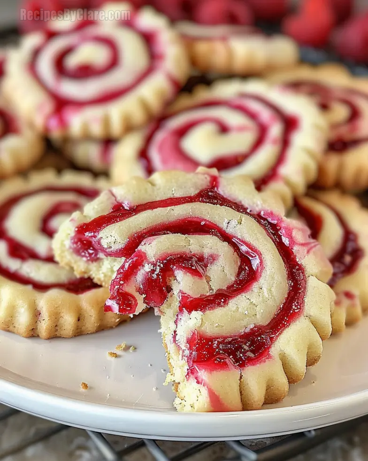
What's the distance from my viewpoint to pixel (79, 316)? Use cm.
Around 21.3 centimetres.
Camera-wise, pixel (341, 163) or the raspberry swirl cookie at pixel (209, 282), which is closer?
Looks like the raspberry swirl cookie at pixel (209, 282).
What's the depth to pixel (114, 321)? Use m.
The depth is 0.216 metres.
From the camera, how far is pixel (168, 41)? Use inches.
Its depth is about 11.1 inches.
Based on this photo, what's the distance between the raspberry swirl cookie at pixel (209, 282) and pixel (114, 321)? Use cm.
Best guess: 3.2 centimetres.
